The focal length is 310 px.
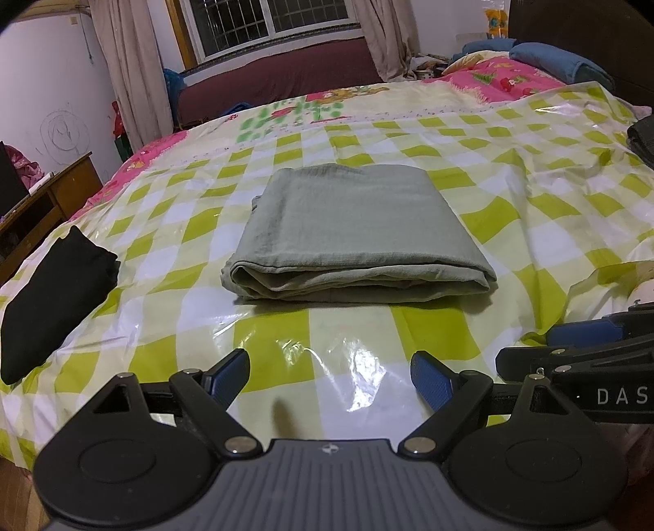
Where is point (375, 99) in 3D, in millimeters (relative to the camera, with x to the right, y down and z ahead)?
(142, -578, 813)

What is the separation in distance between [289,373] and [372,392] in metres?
0.052

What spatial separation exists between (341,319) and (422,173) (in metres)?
0.237

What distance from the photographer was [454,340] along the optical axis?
0.186m

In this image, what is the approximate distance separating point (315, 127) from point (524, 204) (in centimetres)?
51.7

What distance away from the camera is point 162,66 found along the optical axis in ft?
5.566

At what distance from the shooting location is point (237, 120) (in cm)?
101.7

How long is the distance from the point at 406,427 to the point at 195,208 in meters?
0.399

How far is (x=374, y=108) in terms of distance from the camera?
73.1 cm

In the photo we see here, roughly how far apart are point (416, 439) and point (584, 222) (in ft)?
1.106

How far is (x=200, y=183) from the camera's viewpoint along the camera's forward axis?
19.75 inches

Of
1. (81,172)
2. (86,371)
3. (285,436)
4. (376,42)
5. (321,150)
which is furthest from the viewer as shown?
(376,42)

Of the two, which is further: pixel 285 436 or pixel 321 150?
pixel 321 150

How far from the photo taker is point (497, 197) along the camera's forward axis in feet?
0.939

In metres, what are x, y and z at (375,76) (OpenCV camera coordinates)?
(0.327, -1.503, 1.802)

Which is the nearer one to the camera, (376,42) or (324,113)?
(324,113)

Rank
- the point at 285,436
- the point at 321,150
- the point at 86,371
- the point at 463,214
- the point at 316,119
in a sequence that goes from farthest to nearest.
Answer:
the point at 316,119 > the point at 321,150 > the point at 463,214 > the point at 86,371 > the point at 285,436

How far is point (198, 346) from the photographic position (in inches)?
8.24

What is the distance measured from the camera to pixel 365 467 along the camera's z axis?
5.4 cm

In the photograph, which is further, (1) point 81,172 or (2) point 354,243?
(1) point 81,172

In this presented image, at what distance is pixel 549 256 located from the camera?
8.84 inches

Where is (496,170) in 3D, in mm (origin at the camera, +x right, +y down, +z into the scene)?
(218, -150, 336)

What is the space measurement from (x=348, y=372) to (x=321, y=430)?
3.8 centimetres
